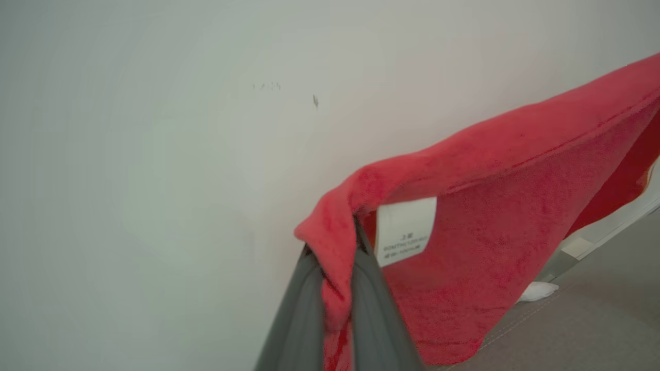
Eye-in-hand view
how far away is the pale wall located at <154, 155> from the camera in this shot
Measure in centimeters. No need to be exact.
18 centimetres
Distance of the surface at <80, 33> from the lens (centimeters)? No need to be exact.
19 centimetres
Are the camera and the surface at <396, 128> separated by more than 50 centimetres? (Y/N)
N
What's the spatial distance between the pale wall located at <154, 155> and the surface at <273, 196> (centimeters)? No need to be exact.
9 centimetres
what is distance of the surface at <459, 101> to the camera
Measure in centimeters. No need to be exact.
23 centimetres
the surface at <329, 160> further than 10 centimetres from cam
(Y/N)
Y
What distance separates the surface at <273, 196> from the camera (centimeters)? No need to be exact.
21 centimetres
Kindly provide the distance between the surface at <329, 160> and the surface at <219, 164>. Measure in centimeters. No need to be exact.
9 centimetres
